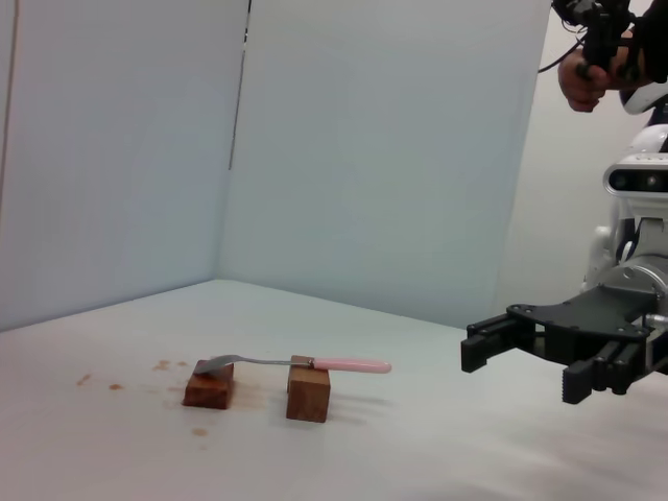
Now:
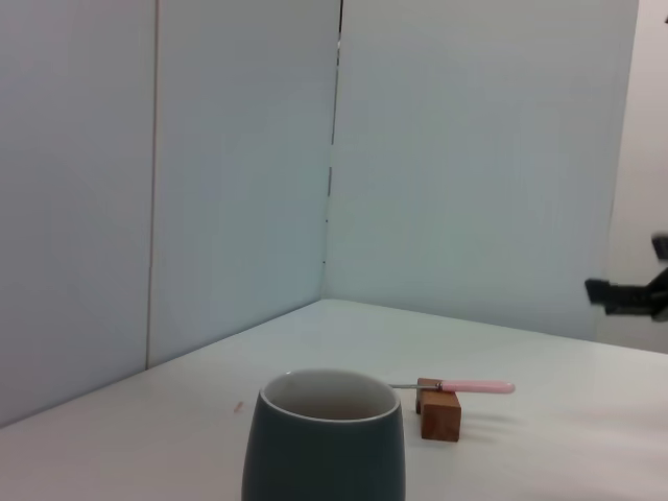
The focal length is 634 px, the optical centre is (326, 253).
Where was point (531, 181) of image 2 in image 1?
[432, 168]
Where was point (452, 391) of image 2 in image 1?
[325, 369]
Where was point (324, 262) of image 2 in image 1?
[218, 241]
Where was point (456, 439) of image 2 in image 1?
[323, 420]
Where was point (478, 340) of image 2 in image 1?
[368, 326]
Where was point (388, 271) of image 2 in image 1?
[285, 254]
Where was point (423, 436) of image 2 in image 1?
[287, 416]
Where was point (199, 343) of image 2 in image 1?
[58, 314]
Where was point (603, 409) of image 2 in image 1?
[482, 396]
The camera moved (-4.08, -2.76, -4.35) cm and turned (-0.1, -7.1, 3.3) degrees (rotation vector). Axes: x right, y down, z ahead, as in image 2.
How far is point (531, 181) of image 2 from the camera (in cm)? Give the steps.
Same point in image 1: (432, 168)
Lens distortion: small
Without the rotation = (432, 168) rotated by (0.1, 7.1, -3.3) degrees = (510, 156)
Parallax in y = 156 − 181 = -25 px
Pixels from centre = 156 − 253 = -97 px
Depth = (focal length × move down − pixels from centre × move ahead) ÷ parallax = (634 × (-2.76) − (-97) × (-4.35)) ÷ (-25) = (-1749.84 − 421.95) ÷ (-25) = -2171.79 ÷ (-25) = 86.9 cm
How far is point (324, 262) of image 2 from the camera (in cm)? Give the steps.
Same point in image 1: (218, 241)
Lens distortion: small
Without the rotation = (218, 241) rotated by (0.1, 7.1, -3.3) degrees = (297, 244)
Parallax in x = 297 − 324 = -27 px
Pixels from centre = 297 − 326 = -29 px
Depth = (focal length × move right − pixels from centre × move ahead) ÷ parallax = (634 × (-4.08) − (-29) × (-4.35)) ÷ (-27) = (-2586.72 − 126.15) ÷ (-27) = -2712.87 ÷ (-27) = 100.5 cm
